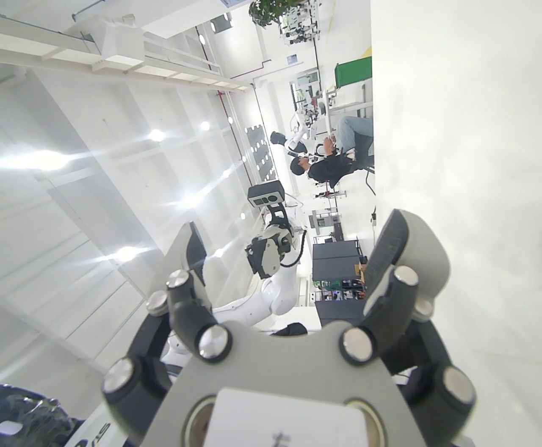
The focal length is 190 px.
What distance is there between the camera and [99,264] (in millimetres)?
4026

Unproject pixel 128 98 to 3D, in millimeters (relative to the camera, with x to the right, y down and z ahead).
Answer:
(-3843, -2675, 4568)

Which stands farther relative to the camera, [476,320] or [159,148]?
[159,148]

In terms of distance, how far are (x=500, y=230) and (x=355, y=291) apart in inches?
210.18

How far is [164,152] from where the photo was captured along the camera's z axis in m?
5.05

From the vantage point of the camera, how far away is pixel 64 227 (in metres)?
3.61

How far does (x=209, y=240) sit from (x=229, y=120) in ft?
14.37

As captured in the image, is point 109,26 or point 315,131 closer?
point 315,131

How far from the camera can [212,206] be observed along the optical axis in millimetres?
6287

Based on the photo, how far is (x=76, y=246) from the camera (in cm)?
373.0

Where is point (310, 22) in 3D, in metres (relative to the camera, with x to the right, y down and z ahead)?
(0.628, -5.078, 5.134)

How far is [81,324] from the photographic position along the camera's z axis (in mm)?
3797

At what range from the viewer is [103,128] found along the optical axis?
13.672ft

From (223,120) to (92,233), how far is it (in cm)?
496.6

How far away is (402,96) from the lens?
270 mm

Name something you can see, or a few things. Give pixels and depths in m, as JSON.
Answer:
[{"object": "green bin", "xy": [353, 70], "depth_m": 2.069}]

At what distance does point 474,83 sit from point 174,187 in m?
6.12

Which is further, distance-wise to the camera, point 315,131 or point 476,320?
point 315,131
